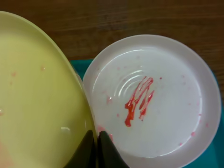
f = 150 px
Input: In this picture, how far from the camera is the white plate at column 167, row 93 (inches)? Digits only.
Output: 9.0
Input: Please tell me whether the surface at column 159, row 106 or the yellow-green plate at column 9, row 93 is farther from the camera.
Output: surface at column 159, row 106
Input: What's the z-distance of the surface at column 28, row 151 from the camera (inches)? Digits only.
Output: 4.4
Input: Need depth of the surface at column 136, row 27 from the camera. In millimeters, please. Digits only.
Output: 269
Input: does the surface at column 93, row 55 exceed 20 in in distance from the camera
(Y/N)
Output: N
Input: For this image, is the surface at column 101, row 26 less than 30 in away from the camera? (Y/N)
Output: Y
